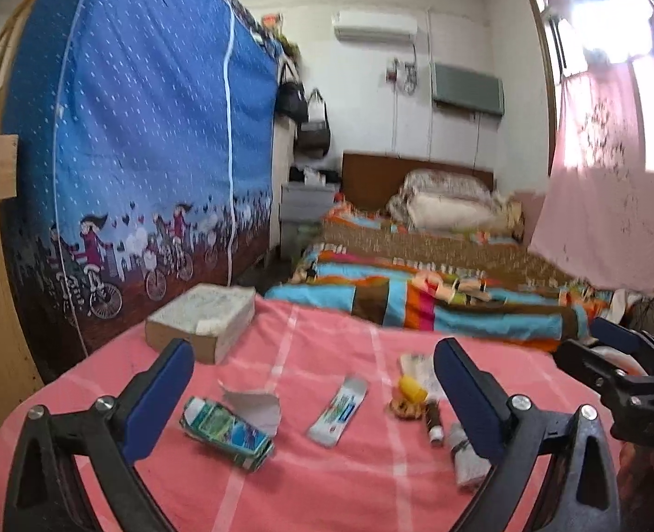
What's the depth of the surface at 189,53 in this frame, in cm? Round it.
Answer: Looks like 68 cm.
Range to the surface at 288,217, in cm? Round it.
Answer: I'd say 214 cm.
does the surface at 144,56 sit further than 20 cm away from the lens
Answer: yes
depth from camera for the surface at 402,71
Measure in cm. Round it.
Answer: Around 212 cm.
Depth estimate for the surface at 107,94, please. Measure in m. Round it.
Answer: I'd estimate 0.43 m.
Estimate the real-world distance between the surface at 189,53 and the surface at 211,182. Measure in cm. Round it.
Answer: I get 50 cm.
